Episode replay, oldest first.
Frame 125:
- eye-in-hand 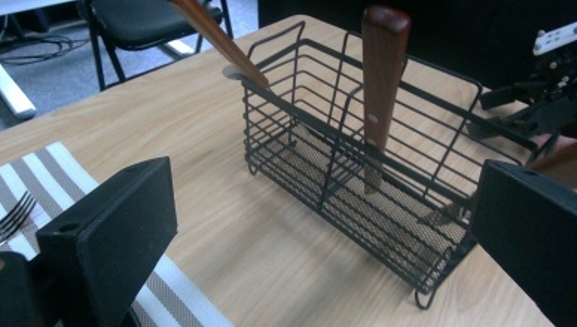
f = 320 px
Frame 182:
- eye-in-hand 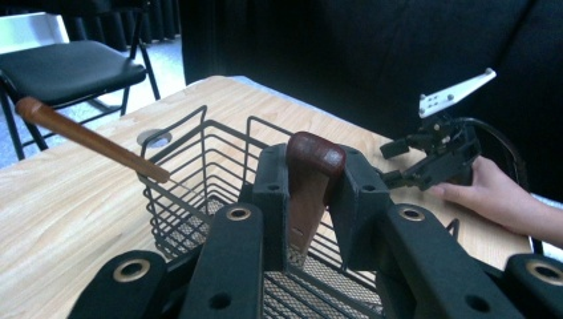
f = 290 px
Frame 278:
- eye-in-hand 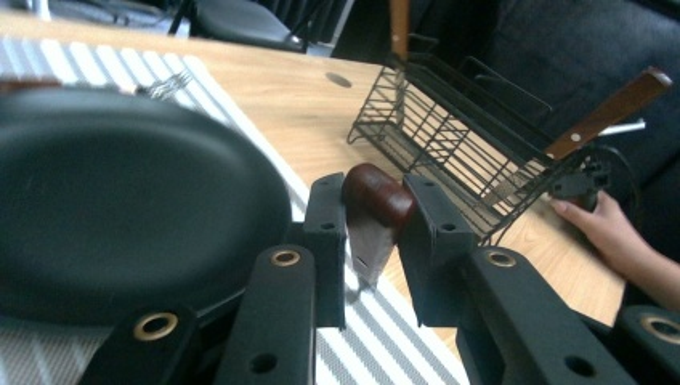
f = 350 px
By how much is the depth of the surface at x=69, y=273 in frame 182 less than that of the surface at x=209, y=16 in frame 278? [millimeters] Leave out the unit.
788
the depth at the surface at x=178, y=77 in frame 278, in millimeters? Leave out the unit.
389
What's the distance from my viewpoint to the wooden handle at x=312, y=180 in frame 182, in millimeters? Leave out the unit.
93
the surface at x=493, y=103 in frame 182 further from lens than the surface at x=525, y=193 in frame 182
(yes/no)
Yes.
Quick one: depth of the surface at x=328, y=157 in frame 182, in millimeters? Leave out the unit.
89
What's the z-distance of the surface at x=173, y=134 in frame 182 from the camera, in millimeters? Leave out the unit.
445
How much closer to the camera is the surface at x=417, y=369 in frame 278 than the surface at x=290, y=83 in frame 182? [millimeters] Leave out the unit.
1259
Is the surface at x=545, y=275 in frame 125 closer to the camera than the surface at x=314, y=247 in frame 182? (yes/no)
Yes.
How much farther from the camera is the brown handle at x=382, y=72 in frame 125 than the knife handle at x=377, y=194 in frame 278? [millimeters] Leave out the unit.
42
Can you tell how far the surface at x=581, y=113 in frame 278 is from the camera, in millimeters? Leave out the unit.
1235
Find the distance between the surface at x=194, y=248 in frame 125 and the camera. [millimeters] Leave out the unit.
281
